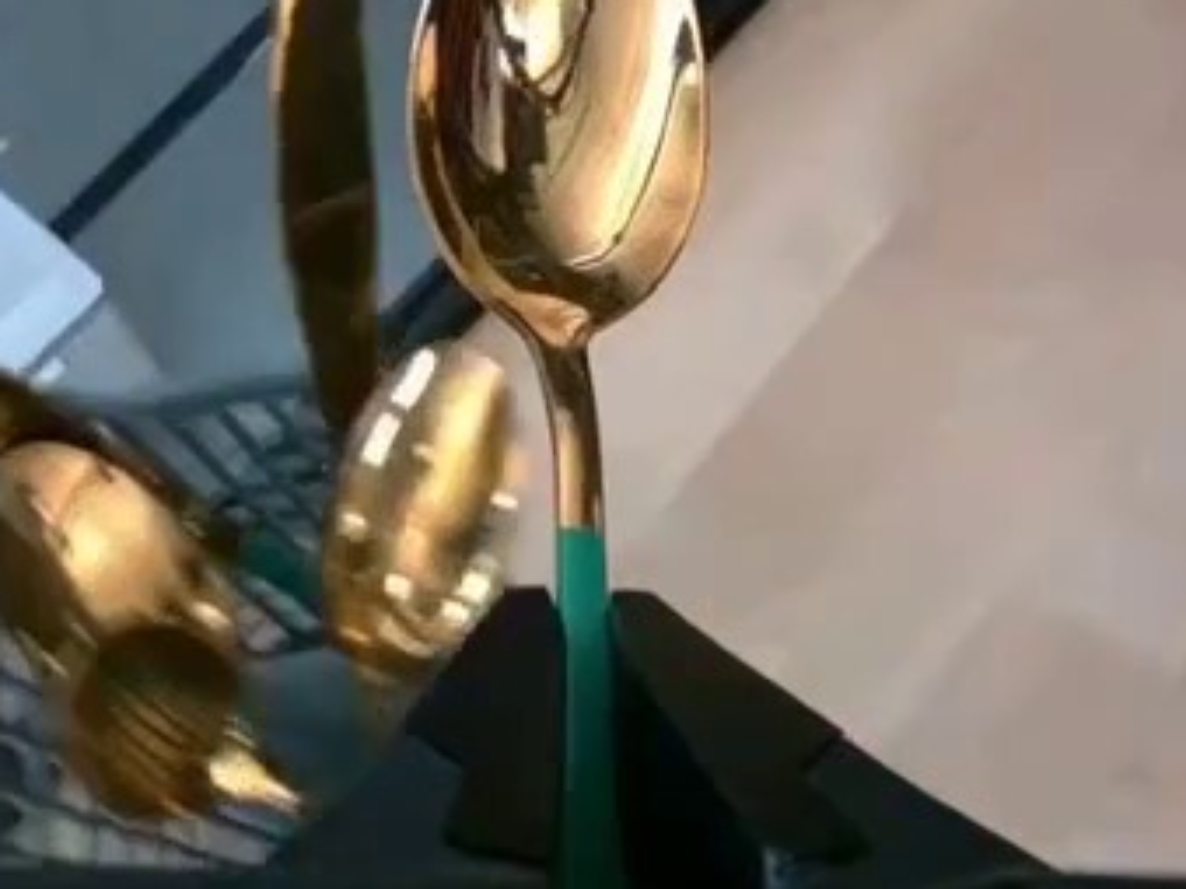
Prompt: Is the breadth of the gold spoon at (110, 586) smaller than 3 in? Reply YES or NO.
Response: YES

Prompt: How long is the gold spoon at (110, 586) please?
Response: 3.0 in

